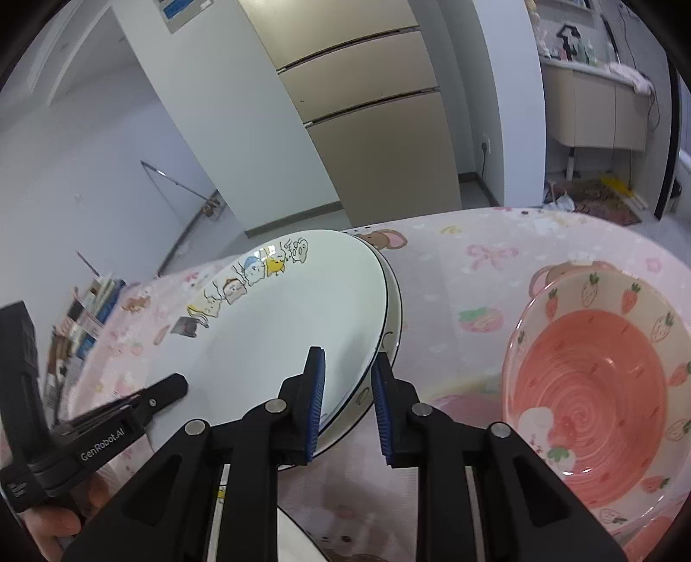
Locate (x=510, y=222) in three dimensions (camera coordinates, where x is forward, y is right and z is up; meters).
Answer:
(0.209, 0.157, 0.062)

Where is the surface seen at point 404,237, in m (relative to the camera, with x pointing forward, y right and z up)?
(0.246, 0.057, 0.049)

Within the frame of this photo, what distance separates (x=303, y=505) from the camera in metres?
0.122

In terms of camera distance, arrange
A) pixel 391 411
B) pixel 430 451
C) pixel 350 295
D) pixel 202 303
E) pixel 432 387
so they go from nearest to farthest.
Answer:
pixel 430 451 → pixel 391 411 → pixel 432 387 → pixel 350 295 → pixel 202 303

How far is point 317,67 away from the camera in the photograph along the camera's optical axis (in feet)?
2.223

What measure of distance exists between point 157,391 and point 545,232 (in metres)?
0.342

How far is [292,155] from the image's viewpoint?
1.474 meters

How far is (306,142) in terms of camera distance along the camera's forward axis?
1401 mm

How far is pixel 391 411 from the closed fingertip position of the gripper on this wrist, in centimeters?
5.2

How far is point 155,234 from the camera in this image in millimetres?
2292

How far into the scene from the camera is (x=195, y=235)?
2592 millimetres

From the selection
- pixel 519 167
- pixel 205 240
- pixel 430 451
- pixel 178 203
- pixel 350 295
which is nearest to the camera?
pixel 430 451

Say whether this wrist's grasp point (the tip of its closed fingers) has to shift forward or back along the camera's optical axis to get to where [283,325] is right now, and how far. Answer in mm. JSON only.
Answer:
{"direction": "forward", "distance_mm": 72}

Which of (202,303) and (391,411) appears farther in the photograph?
(202,303)

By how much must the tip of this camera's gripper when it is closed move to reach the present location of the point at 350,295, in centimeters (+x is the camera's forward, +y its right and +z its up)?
(4.3, 0.3, 3.2)

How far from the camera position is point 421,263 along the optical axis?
217mm

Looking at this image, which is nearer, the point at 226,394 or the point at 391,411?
the point at 391,411

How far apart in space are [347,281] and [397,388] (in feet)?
0.329

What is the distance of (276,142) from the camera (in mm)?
1402

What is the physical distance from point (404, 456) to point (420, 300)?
0.142m

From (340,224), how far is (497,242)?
1493 mm

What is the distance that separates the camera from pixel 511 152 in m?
0.890

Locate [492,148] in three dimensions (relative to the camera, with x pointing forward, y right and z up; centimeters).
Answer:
(100.7, 71.6, 67.9)

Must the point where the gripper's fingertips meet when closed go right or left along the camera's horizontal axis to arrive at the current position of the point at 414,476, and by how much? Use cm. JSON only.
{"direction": "right", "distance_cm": 3.8}

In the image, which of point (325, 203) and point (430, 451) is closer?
point (430, 451)

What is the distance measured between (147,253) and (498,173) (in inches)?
119.04

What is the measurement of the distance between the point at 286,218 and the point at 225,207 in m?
1.406
